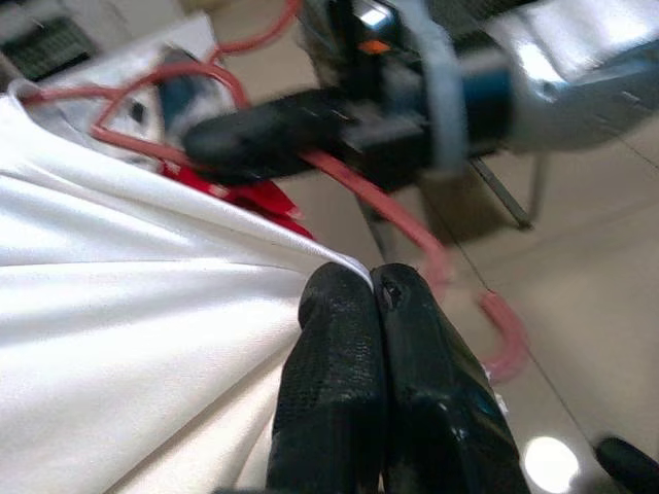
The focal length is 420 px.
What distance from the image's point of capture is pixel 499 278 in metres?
0.93

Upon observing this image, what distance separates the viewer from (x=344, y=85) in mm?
168

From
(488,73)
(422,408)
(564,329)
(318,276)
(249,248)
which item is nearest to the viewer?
(422,408)

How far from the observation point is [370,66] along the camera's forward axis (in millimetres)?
164

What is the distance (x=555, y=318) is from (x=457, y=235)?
284 millimetres

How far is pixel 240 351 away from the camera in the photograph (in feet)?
0.33

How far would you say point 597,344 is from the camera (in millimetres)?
822

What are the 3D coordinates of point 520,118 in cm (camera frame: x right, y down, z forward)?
(7.7, -5.4, 16.8)

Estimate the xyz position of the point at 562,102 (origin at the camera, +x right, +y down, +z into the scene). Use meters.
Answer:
(0.090, -0.058, 0.161)

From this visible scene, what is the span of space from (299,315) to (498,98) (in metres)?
0.13

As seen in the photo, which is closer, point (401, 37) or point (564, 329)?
point (401, 37)

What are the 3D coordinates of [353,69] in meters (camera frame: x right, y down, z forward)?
(0.009, -0.072, 0.165)

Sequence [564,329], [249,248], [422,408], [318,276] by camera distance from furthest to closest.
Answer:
[564,329] → [249,248] → [318,276] → [422,408]

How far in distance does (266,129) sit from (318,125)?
2.0cm

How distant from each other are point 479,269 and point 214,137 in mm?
894

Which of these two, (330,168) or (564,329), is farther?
(564,329)

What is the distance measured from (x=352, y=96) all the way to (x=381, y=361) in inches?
5.14

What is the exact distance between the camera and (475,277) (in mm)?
947

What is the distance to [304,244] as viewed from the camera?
115mm

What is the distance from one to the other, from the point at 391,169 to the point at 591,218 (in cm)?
97.2

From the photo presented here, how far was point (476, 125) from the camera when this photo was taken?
16.6 centimetres

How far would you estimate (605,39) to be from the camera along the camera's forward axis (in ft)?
0.48

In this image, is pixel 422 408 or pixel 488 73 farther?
pixel 488 73
